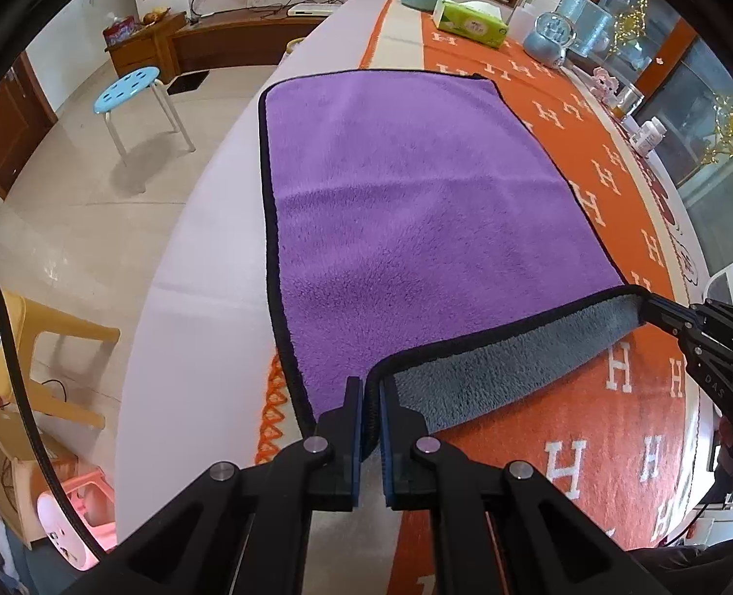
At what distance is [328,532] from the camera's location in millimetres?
123

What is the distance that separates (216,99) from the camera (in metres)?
1.29

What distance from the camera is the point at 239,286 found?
0.544ft

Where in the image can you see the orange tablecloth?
(600, 419)

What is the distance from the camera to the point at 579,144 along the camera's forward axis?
0.30 metres

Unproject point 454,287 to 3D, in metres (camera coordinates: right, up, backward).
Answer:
(0.054, 0.007, -0.179)

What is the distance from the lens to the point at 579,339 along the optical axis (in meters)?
0.17

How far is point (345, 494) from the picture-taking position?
5.7 cm

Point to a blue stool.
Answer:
(127, 88)

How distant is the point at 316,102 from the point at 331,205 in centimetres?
12.9

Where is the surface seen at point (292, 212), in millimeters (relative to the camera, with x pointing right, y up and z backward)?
(-47, 54, -182)

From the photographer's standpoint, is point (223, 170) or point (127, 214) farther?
point (127, 214)

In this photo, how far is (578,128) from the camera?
32.6 cm

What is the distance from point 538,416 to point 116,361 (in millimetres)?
1204

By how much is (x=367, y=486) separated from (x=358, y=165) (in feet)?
0.68

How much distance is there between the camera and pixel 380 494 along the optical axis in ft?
0.44

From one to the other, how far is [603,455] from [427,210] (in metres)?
0.24

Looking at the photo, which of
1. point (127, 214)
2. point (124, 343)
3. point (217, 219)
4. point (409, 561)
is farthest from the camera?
point (127, 214)

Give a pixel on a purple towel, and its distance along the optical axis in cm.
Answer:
(415, 214), 19.4 cm

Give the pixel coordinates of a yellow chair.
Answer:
(25,341)

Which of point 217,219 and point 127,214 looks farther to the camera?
point 127,214
